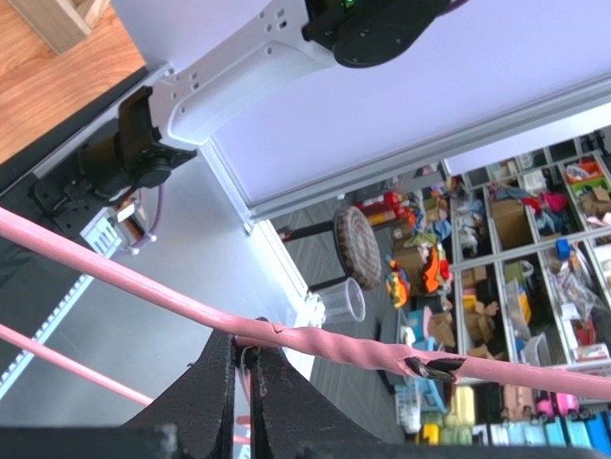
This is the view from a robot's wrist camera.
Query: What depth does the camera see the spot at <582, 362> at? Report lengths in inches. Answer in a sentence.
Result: The range from the camera to the spot at <582, 362> is 160.0 inches.
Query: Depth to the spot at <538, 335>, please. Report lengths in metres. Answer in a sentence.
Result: Along the camera's viewing axis, the spot at <538, 335> is 4.391 metres out.
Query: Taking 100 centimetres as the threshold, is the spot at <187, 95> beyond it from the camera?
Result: No.
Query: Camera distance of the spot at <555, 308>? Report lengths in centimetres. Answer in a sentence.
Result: The depth of the spot at <555, 308> is 443.6 centimetres.
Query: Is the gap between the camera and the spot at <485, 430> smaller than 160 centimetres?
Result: No.
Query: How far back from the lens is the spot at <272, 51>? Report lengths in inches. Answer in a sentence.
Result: The camera is separated from the spot at <272, 51> by 17.4 inches.
